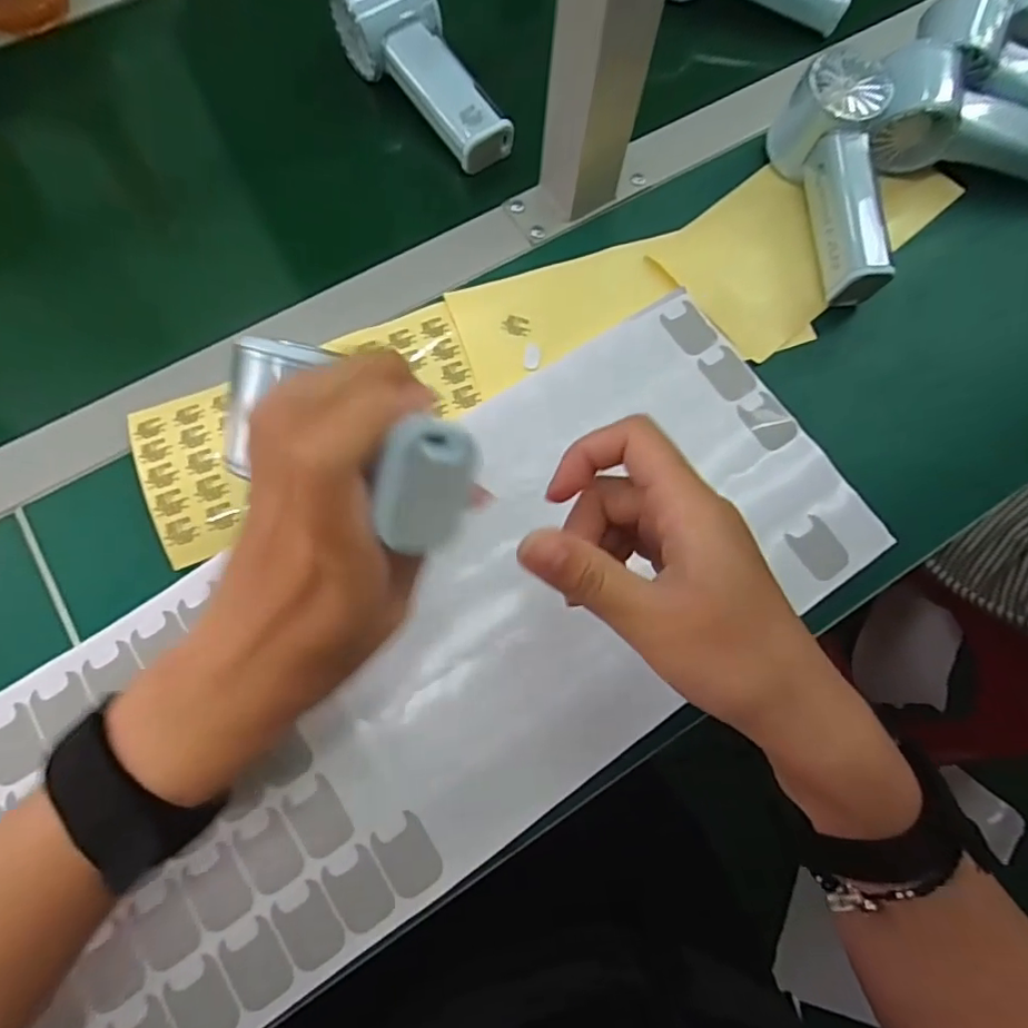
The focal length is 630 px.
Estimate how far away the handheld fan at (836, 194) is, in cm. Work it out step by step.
Edge pixels: (833, 48), (832, 307)
True size ≈ 16.5 cm
Apparent size = √((833 − 832)² + (307 − 48)²) = 259 px
Distance from the camera = focal length × true size / apparent size = 630 × 16.5 / 259 = 40.1 cm
